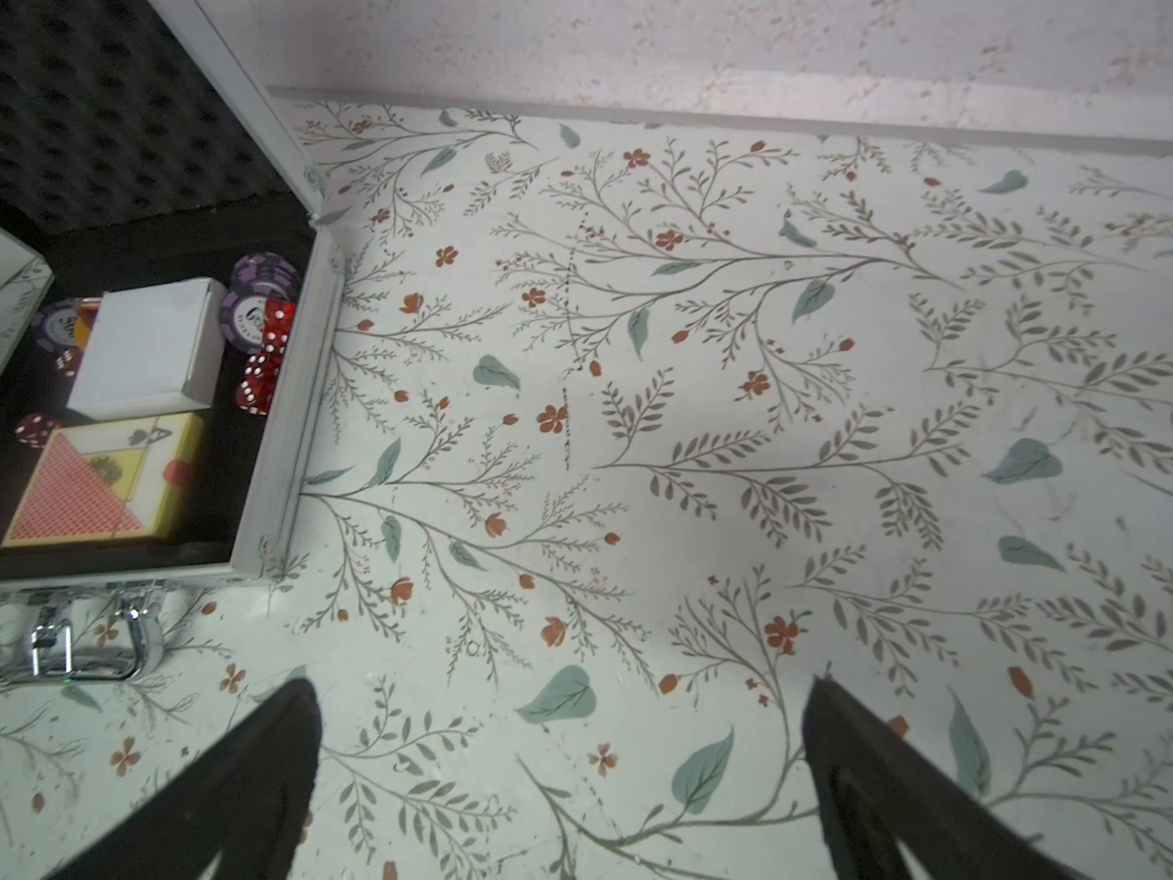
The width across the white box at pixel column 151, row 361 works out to 8.8 centimeters.
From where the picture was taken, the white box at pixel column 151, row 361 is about 29.2 centimeters away.
